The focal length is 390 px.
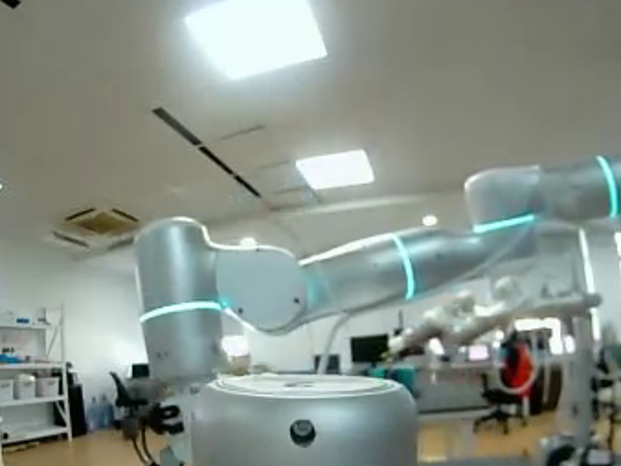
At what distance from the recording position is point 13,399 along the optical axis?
10.221ft

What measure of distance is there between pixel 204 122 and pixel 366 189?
6.374 ft

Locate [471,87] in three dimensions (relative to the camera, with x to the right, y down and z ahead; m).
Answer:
(1.065, -1.043, 2.375)

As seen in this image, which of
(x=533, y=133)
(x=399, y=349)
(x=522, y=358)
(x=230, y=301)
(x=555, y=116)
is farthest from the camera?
(x=522, y=358)

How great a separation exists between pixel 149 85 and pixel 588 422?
3.32 m

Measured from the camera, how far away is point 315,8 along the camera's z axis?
5.824 ft

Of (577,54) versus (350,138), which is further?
(350,138)

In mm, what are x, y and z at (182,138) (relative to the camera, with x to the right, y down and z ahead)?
(-957, -754, 2817)

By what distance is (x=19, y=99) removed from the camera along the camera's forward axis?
193.0 centimetres

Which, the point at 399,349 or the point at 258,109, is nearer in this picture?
the point at 399,349

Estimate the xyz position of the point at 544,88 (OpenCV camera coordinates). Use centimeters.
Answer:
(160.6, -110.9, 226.4)

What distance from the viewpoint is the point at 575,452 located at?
1.57 meters

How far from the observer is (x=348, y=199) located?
13.783 ft

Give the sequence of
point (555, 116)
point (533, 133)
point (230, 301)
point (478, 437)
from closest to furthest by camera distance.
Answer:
point (230, 301) → point (555, 116) → point (533, 133) → point (478, 437)

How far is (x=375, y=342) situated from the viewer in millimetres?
4888

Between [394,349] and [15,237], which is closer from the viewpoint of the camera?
[394,349]

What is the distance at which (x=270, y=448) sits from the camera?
65 mm

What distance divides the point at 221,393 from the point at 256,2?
1.95 meters

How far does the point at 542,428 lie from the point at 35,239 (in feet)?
21.12

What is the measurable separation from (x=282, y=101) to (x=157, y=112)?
846 millimetres

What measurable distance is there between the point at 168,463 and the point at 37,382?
15.452 feet

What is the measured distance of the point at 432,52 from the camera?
2.09m

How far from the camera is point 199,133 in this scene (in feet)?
9.15
